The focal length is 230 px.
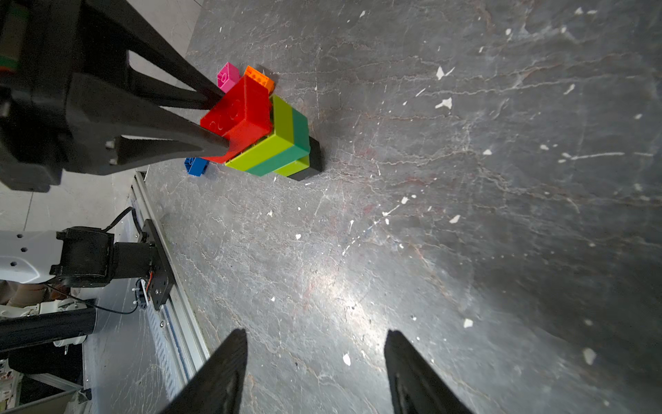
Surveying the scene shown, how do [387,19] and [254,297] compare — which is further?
[254,297]

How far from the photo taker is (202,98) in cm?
16.4

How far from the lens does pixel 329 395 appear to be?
0.198 meters

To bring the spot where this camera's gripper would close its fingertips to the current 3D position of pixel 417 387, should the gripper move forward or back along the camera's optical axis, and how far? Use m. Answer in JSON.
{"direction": "back", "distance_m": 0.030}

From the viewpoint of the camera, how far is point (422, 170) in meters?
0.177

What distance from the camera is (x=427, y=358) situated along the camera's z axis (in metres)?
0.158

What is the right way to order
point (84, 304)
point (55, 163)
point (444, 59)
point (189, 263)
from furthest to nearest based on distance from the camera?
point (84, 304) > point (189, 263) > point (444, 59) > point (55, 163)

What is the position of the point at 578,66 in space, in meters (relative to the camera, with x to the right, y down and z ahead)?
(0.148, -0.075, 0.132)

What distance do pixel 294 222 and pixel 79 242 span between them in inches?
14.67

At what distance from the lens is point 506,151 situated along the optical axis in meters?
0.147

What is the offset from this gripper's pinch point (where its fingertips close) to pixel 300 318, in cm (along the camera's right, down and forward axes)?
(-2.0, 5.1, 13.3)

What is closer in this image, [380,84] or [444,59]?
[444,59]

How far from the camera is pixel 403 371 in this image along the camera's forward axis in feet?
0.249

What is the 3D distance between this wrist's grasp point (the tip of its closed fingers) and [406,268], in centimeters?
10.2

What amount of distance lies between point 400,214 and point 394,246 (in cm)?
2.4

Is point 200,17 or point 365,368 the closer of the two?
point 365,368

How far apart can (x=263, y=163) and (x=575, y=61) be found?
20.5 centimetres

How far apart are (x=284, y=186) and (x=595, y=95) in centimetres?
24.0

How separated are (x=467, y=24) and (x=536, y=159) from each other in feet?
0.351

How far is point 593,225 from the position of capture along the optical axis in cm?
12.1

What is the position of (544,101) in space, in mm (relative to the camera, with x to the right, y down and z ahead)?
(135, -59, 139)

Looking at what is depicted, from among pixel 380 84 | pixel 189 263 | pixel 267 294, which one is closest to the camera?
pixel 380 84

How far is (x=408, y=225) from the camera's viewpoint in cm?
17.8

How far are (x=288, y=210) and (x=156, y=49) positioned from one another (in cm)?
16.4

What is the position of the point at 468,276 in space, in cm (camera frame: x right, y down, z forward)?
(9.6, 4.2, 15.0)

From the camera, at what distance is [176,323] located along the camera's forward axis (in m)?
0.378

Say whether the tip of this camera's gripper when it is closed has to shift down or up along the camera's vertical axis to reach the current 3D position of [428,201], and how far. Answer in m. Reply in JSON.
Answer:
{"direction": "up", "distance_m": 0.055}
